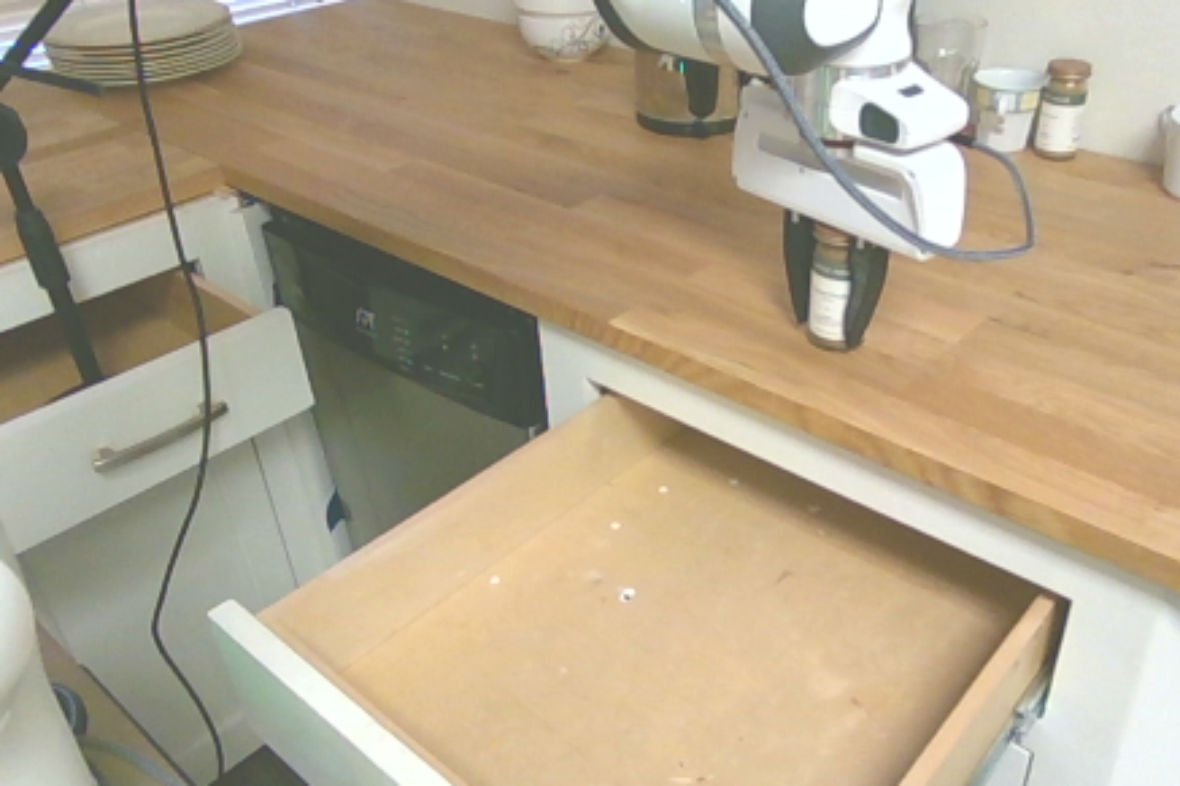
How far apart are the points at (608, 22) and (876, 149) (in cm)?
19.6
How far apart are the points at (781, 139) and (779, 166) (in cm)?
2.0
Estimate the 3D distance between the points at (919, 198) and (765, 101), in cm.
16.0
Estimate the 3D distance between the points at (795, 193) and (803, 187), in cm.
1.0
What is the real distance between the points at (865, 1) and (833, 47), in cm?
3.7
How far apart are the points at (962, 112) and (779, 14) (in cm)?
16.6
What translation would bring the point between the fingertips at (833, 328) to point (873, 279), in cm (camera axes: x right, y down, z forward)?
2.3, -3.4, -5.4
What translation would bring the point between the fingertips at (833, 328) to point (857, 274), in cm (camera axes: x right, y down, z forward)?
1.0, -3.8, -5.7
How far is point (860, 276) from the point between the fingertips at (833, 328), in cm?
6.9
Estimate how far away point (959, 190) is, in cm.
70.8
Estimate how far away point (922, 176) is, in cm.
68.7
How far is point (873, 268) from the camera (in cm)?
77.7
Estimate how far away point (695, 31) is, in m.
0.641
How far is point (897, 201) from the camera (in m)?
0.718
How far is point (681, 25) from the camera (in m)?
0.646
